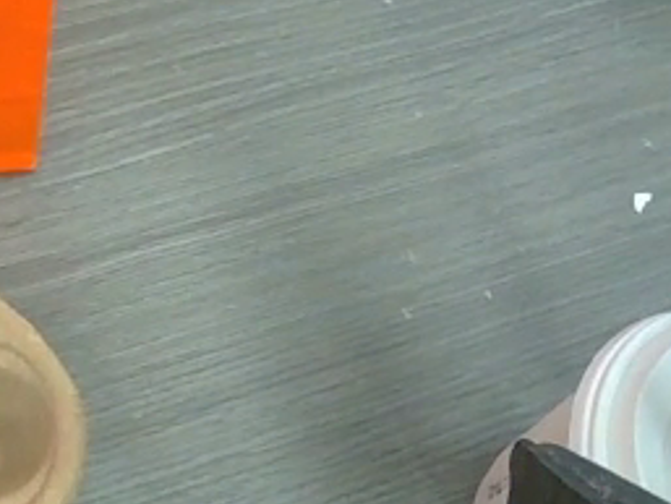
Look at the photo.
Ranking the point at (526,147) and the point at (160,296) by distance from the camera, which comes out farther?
The point at (526,147).

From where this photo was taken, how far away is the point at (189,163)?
It's about 42.5 cm away.

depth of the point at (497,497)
Roughly 39.3 cm.

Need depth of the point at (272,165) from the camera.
It's about 43.5 cm away.

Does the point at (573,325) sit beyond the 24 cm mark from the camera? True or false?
True.

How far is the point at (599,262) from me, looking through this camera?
That's 45.9 cm.

